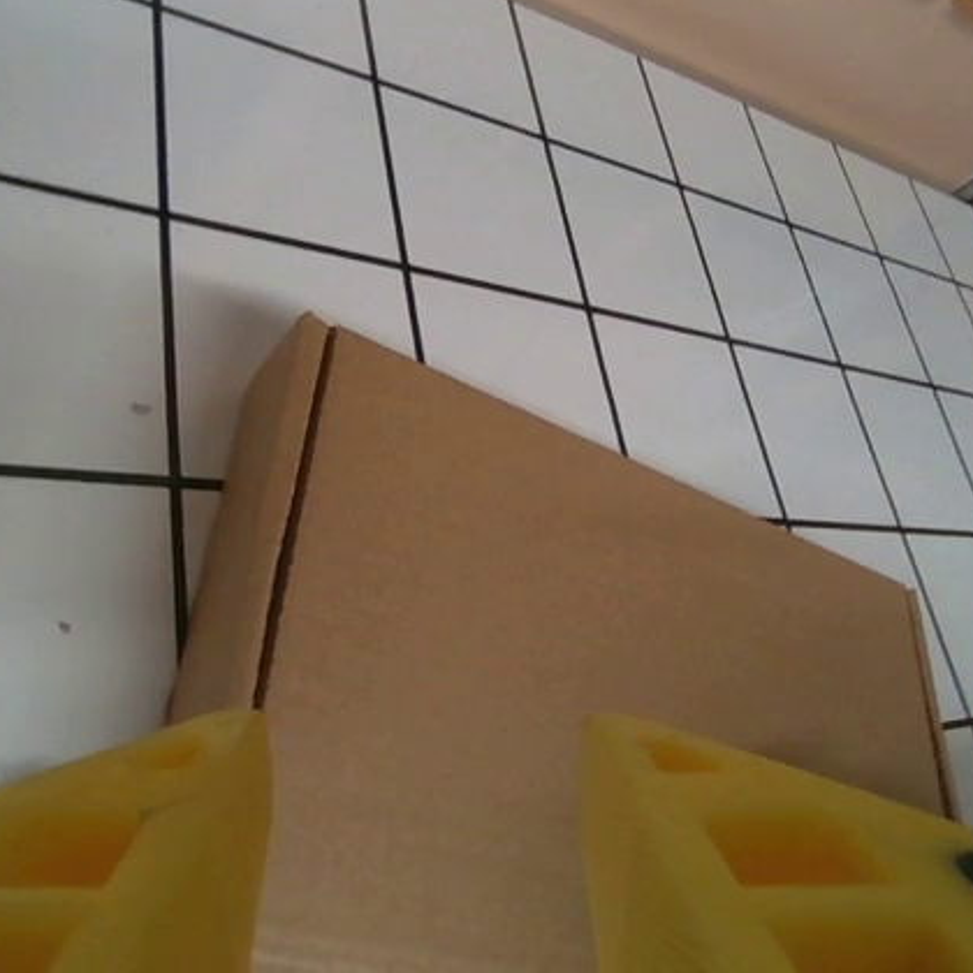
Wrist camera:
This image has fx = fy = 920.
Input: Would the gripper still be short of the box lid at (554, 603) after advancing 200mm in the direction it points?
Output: no
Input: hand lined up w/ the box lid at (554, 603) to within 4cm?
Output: no
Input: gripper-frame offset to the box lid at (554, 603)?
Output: right 41mm / down 97mm / forward 151mm
